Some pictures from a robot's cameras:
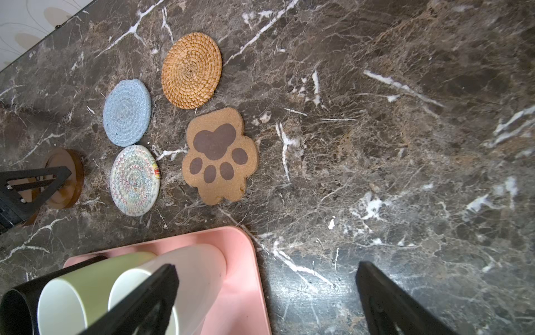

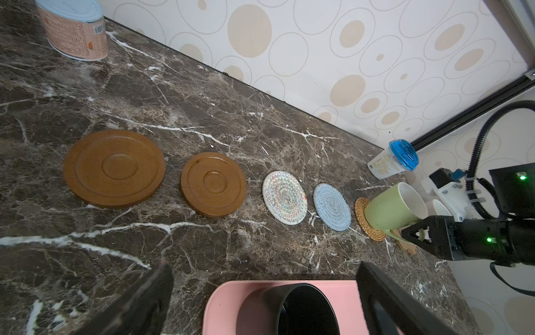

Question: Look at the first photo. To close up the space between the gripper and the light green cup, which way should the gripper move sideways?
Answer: left

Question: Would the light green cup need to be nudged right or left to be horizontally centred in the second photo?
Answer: left

